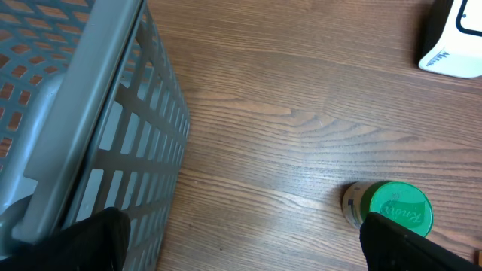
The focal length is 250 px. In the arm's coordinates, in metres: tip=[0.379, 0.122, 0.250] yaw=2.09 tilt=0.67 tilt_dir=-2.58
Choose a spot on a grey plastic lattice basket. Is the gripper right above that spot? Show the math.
Grey plastic lattice basket: pixel (94, 120)
Going straight down, the gripper lands at: (246, 198)
Gap right in the image ≈ -0.050 m
Gap up in the image ≈ 0.035 m
Image right, in the arm's axes = (cos(yaw), sin(yaw)) = (cos(2.09), sin(2.09)) = (-0.496, 0.868)
Image up, in the arm's axes = (-sin(yaw), cos(yaw)) = (-0.868, -0.496)
Move = gap right · image right + gap up · image up = -0.050 · (-0.496, 0.868) + 0.035 · (-0.868, -0.496) = (-0.006, -0.061) m
Target = tip + move = (0.379, 0.122) + (-0.006, -0.061) = (0.373, 0.061) m
Distance to move = √((-0.006)² + (-0.061)²) = 0.061 m
Lined up (within 0.02 m)? 0.061 ≥ 0.02, so no
